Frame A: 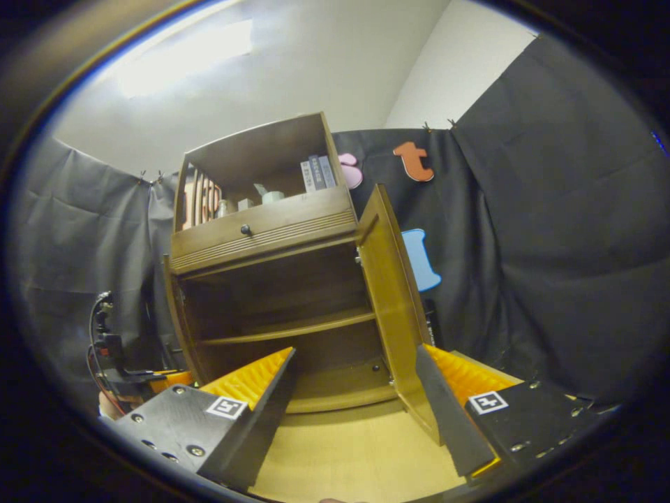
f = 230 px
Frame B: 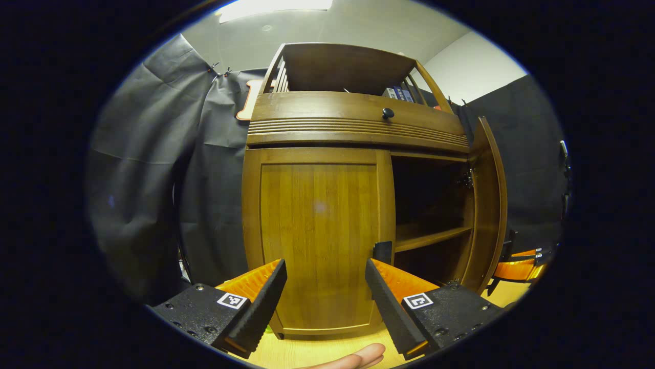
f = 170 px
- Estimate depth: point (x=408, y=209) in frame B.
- 24.1 in
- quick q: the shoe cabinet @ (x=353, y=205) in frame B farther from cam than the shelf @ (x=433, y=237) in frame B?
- No
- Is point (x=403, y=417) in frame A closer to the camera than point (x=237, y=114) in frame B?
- Yes
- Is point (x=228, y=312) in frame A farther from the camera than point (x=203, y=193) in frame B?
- Yes
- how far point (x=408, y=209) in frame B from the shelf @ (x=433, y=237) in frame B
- 12.8 in
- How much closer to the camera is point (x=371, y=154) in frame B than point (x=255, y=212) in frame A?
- 11.4 in
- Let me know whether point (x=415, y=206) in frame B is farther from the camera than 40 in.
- No
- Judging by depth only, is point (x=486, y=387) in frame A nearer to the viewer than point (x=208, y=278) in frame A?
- Yes
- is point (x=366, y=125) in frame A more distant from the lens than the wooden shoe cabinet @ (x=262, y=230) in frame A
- Yes
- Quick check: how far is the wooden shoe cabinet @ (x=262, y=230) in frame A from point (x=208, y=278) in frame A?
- 10.0 in
